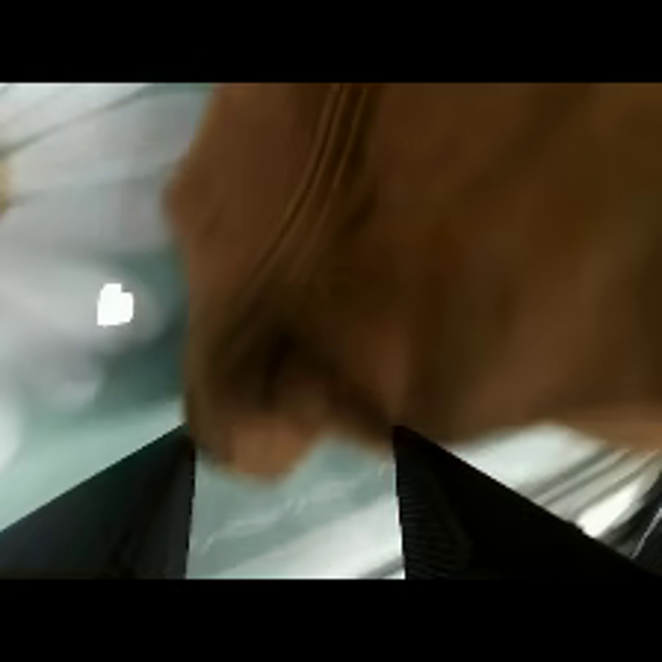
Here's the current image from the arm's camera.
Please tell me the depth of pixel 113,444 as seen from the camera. 170 millimetres.
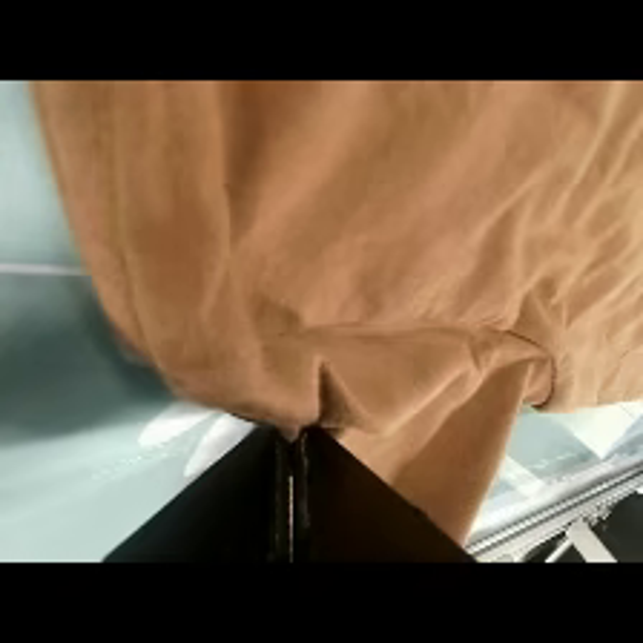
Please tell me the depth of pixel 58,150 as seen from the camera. 88 millimetres.
